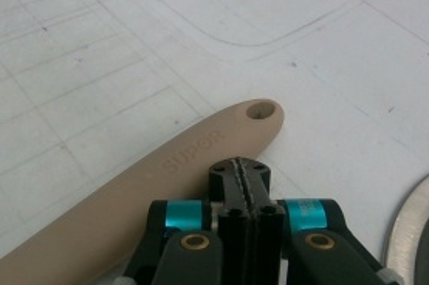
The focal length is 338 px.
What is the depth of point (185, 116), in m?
0.128
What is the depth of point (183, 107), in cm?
13.0
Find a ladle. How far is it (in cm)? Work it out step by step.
Location: (128, 199)
Opposite edges: (64, 215), (104, 272)
Apparent size = sqrt((104 - 64)^2 + (272 - 215)^2) = 70 px
Actual size ≈ 1.7 cm
Depth = focal length * actual size / apparent size = 338 * 1.7 / 70 = 8.2 cm
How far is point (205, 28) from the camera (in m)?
0.157
